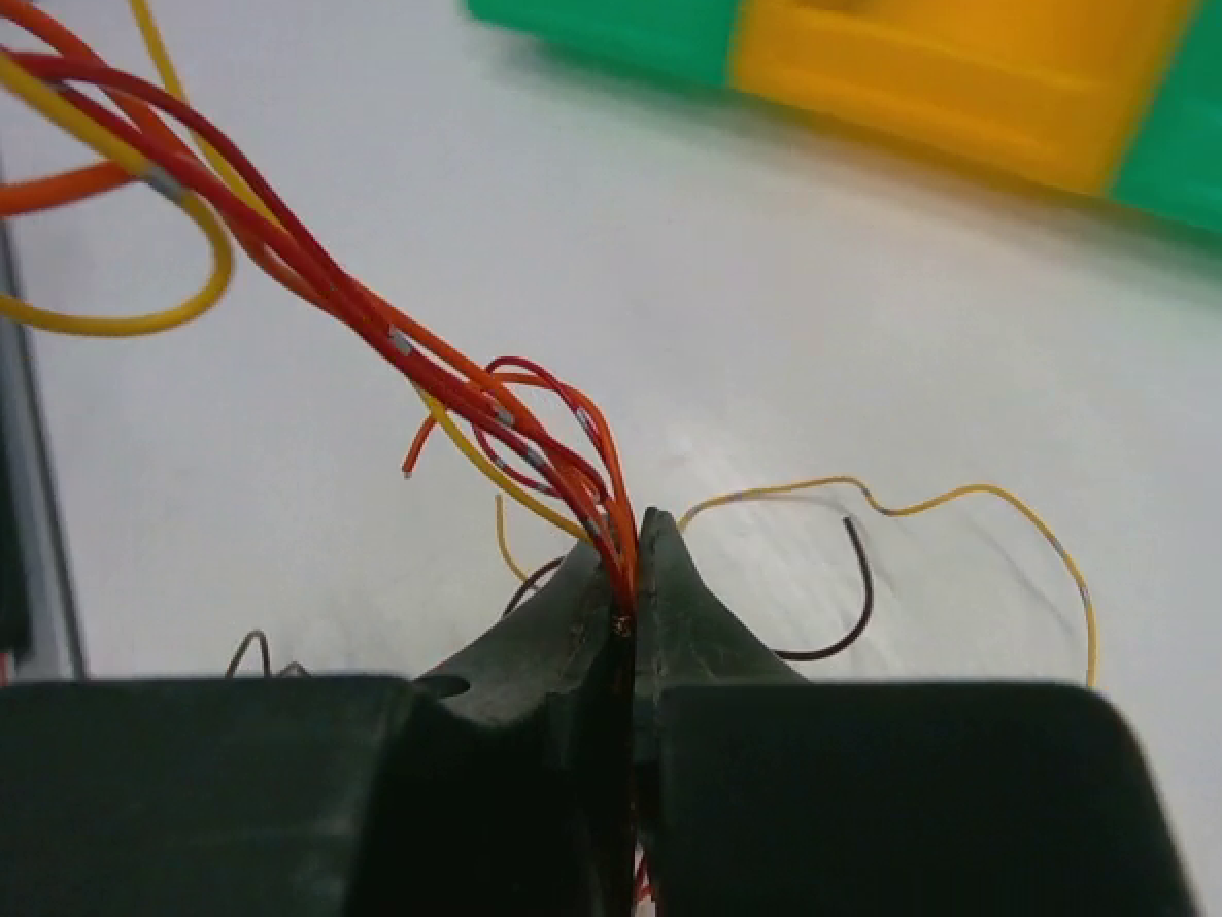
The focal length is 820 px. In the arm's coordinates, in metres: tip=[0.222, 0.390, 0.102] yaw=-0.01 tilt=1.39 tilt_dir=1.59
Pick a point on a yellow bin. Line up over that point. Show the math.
Yellow bin: at (1074, 31)
Spot straight below the gripper: (696, 646)
Gap right in the picture: about 0.142 m
Gap up in the picture: about 0.204 m
Picture right, in the arm's axes = (cos(yaw), sin(yaw)) = (cos(-0.01), sin(-0.01)) = (1.000, -0.010)
Picture up, in the arm's axes = (-sin(yaw), cos(yaw)) = (0.010, 1.000)
Move = gap right * picture right + gap up * picture up = 0.142 * (1.000, -0.010) + 0.204 * (0.010, 1.000) = (0.144, 0.203) m
Target = tip + move = (0.222, 0.390) + (0.144, 0.203) = (0.366, 0.593) m
Length of the move = sqrt(0.144^2 + 0.203^2) = 0.249 m
Lined up before moving (within 0.02 m)? 0.249 >= 0.02, so no
